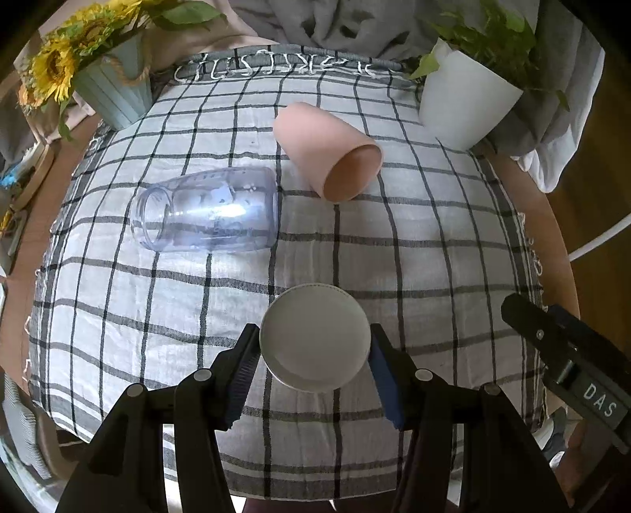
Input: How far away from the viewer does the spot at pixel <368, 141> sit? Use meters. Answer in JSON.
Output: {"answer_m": 0.178}
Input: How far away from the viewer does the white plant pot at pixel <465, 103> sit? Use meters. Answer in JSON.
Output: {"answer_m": 0.212}
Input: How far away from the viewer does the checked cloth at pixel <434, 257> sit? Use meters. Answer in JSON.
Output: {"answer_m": 0.224}
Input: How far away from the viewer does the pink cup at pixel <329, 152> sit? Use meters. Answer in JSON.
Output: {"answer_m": 0.179}
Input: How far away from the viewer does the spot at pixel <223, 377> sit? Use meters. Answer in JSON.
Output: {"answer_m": 0.073}
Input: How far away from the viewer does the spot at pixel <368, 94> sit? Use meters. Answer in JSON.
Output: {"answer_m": 0.321}
